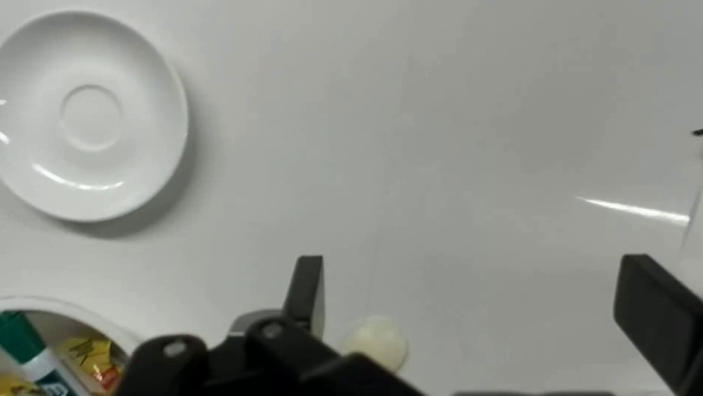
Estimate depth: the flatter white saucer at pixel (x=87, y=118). Roughly 0.342 m
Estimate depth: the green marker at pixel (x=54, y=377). Roughly 0.320 m
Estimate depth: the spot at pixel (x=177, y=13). Roughly 0.337 m
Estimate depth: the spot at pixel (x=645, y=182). Roughly 0.339 m
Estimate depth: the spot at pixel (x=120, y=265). Roughly 0.354 m
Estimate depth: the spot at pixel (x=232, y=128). Roughly 0.344 m
